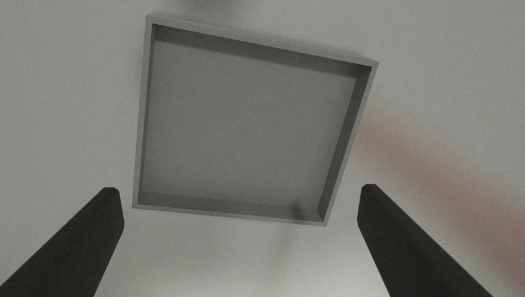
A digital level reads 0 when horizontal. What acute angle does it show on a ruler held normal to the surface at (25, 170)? 90 deg
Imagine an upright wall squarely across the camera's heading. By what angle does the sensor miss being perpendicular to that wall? 25 deg
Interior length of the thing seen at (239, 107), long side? 92 mm
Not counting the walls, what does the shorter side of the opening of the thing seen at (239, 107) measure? 81 mm
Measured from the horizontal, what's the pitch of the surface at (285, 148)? 0 deg
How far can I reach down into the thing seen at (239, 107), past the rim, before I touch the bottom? 12 mm
